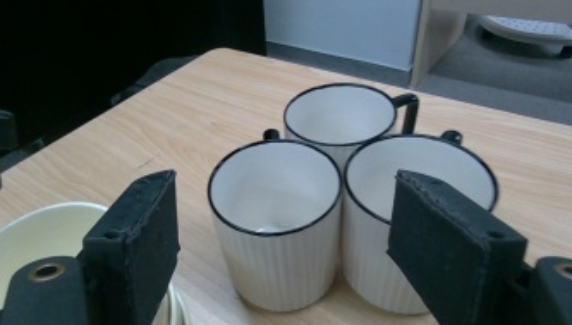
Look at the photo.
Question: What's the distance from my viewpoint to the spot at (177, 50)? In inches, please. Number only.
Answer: 64.1

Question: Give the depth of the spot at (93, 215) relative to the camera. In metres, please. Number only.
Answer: 0.191

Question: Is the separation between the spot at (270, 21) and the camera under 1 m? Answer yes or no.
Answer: No

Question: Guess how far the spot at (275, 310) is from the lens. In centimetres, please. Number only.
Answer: 26.6

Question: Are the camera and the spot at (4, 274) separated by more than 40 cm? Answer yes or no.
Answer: No

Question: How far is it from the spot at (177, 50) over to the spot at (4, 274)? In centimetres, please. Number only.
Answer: 157.5

